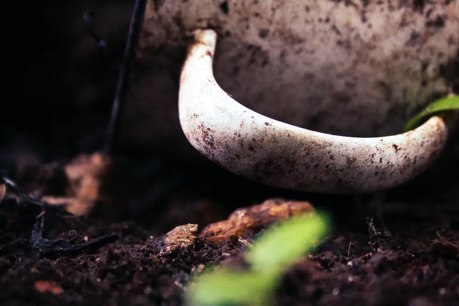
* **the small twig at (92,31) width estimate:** 2 mm
